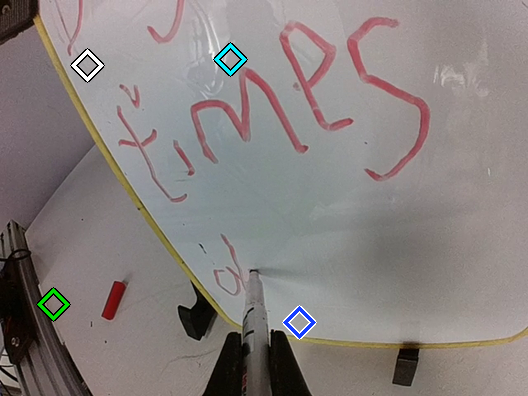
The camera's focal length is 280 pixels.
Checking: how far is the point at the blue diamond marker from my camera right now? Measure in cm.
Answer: Around 16.6 cm
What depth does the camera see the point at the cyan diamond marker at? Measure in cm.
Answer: Around 7.7 cm
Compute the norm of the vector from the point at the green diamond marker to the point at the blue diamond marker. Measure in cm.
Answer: Around 32.5 cm
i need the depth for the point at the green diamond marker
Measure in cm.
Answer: Around 29.1 cm
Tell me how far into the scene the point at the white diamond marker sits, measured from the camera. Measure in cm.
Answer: Around 9.5 cm
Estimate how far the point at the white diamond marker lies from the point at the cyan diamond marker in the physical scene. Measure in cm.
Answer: Around 6.7 cm
